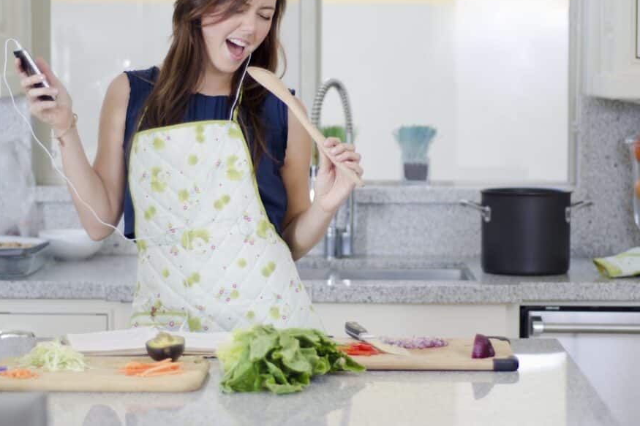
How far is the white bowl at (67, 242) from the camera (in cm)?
345.9
